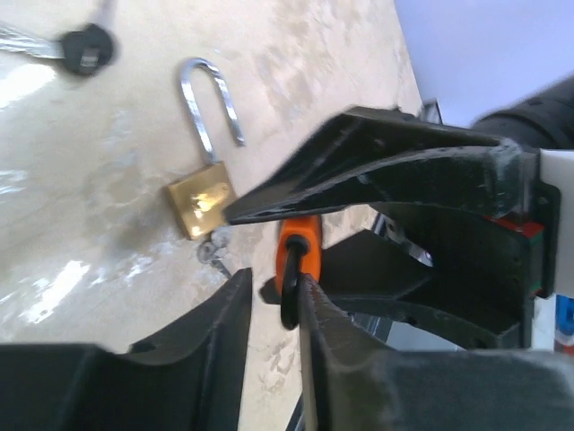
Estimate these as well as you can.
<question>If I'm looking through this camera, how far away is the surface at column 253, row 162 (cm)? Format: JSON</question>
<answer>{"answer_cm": 33.3}</answer>
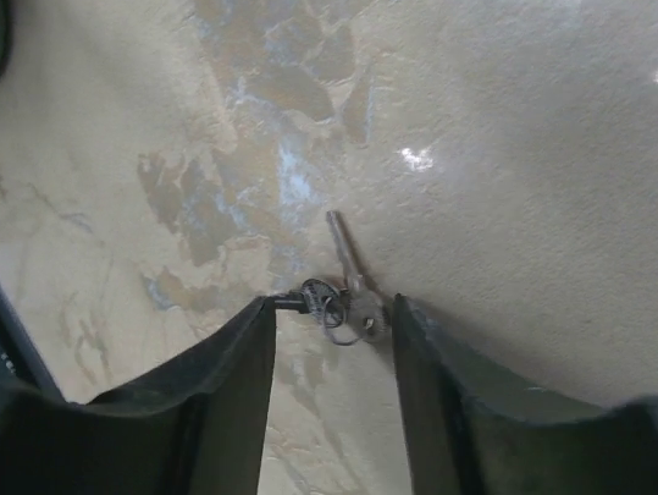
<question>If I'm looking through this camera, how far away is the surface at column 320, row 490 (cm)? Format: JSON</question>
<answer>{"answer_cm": 19.2}</answer>
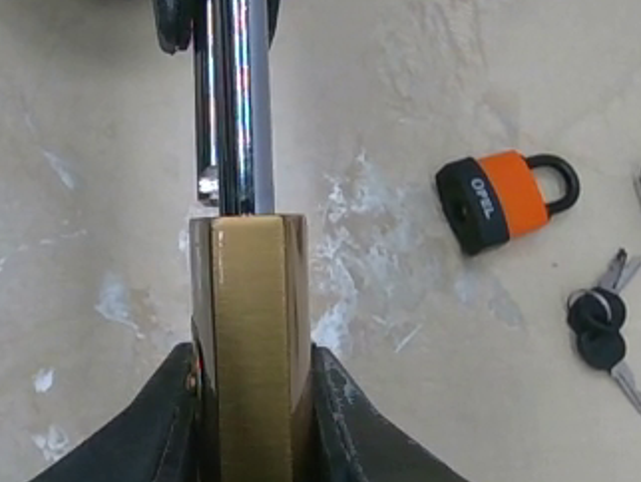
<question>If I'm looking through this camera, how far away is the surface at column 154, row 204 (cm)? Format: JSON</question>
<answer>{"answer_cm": 37.4}</answer>
